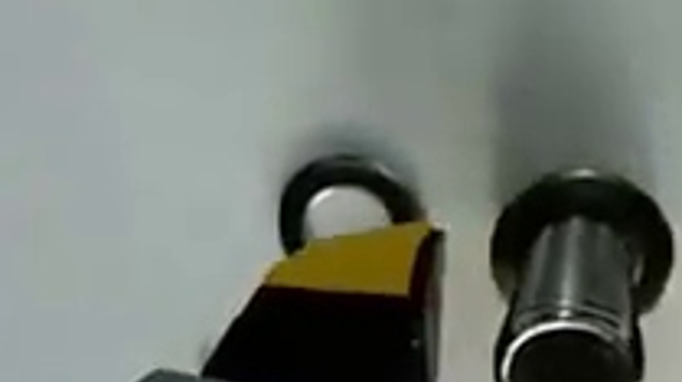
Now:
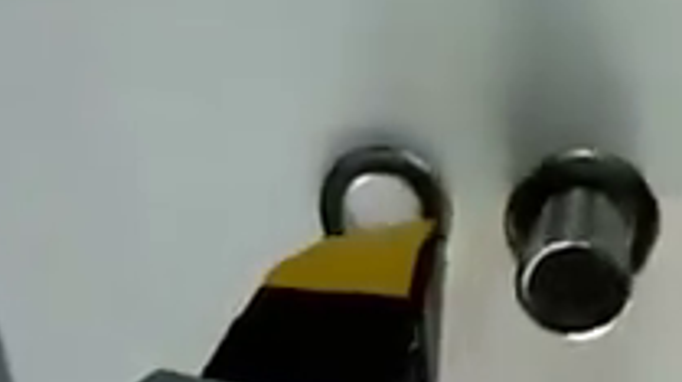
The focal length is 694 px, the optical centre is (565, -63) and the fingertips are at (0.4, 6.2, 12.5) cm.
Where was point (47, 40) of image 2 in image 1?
out of view
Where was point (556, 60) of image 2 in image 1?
[553, 60]
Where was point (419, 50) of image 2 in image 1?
[394, 46]
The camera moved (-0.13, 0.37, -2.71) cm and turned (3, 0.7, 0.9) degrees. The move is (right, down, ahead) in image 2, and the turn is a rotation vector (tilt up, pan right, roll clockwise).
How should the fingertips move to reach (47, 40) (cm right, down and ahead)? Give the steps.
In image 1: out of view, so can't triangulate
Depth by eye ≈ 17.9 cm
Right of the camera ≈ -17.0 cm
Down from the camera ≈ 3.4 cm
From the fingertips = (right, down, depth) - fingertips = (-17.0, 3.4, 17.9) - (0.4, 6.2, 12.5) = (-17.4, -2.8, 5.4) cm
Would the fingertips close on that exact spot? no
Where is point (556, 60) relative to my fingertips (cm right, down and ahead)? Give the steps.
In image 1: (553, 60)
Lens distortion: small
Without the rotation = (553, 60) rotated by (-3, -0.7, -0.9) degrees = (547, 98)
Shift in y = 98 - 60 = 38 px
Pixels from centre = 98 - (-63) = 161 px
Depth = (focal length * move down - pixels from centre * move ahead) / shift = (694 * 0.37 - 161 * (-2.71)) / 38 = (256.78 - (-436.31)) / 38 = 693.09 / 38 = 18.2 cm
Right of the camera = (x - centre x) * depth / focal length = (556 - 565) * 18.2 / 694 = -0.2 cm
Down from the camera = (y - centre y) * depth / focal length = (60 - (-63)) * 18.2 / 694 = 3.2 cm
From the fingertips = (right, down, depth) - fingertips = (-0.2, 3.2, 18.2) - (0.4, 6.2, 12.5) = (-0.6, -3.0, 5.7) cm
Would the fingertips close on that exact spot? no
